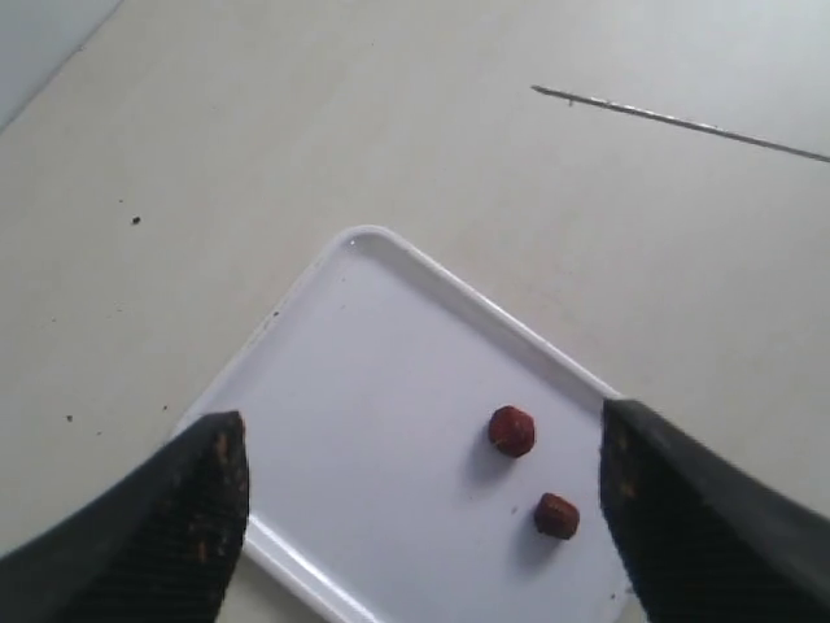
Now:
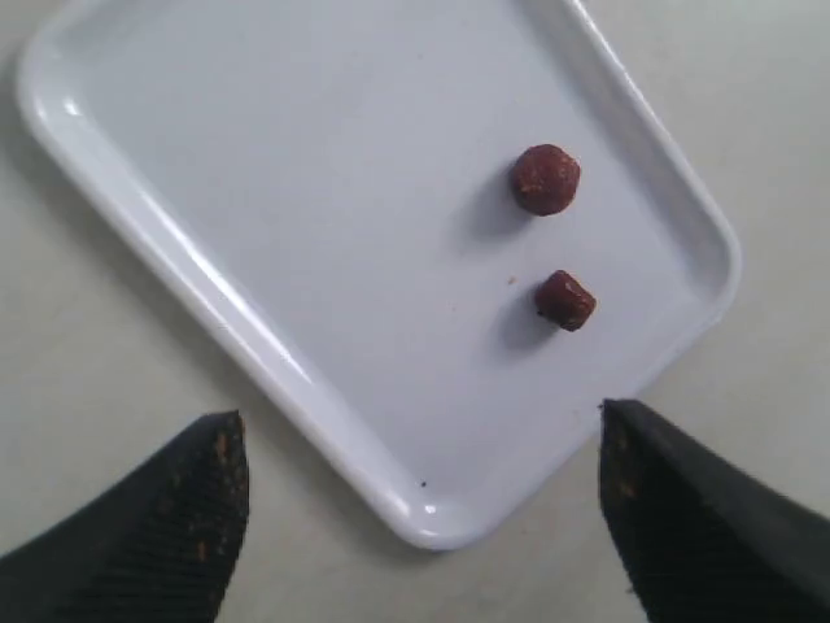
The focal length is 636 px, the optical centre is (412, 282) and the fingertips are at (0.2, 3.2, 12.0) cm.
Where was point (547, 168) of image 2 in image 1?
[508, 423]
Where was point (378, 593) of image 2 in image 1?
out of view
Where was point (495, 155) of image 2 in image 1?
[475, 421]
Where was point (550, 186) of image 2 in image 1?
[513, 436]
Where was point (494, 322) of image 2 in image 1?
[509, 544]
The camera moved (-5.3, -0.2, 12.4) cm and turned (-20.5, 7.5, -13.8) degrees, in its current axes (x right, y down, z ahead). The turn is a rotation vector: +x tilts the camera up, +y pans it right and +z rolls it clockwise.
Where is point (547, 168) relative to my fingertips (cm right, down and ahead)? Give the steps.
In image 1: (508, 423)
Lens distortion: small
Without the rotation = (508, 423) rotated by (20.5, -7.5, 13.8) degrees = (415, 203)
Shift in x = 415 − 547 = -132 px
Pixels from centre = 415 − 412 = 3 px
Depth = (focal length × move right − pixels from centre × move ahead) ÷ shift = (636 × (-5.3) − 3 × 12.4) ÷ (-132) = (-3370.8 − 37.2) ÷ (-132) = -3408 ÷ (-132) = 25.8 cm
Right of the camera = (x − centre x) × depth ÷ focal length = (547 − 412) × 25.8 ÷ 636 = 5.5 cm
Down from the camera = (y − centre y) × depth ÷ focal length = (168 − 282) × 25.8 ÷ 636 = -4.6 cm
Offset = (right, down, depth) − fingertips = (5.5, -4.6, 25.8) − (0.2, 3.2, 12.0) = (5.3, -7.8, 13.8) cm
Would closing now pinch that exact spot? no
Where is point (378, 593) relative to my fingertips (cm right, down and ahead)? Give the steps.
In image 1: out of view, so can't triangulate
Depth by eye ≈ 27.5 cm
Right of the camera ≈ -1.5 cm
Down from the camera ≈ 13.3 cm
Offset = (right, down, depth) − fingertips = (-1.5, 13.3, 27.5) − (0.2, 3.2, 12.0) = (-1.7, 10.1, 15.5) cm
Would closing now pinch that exact spot? no
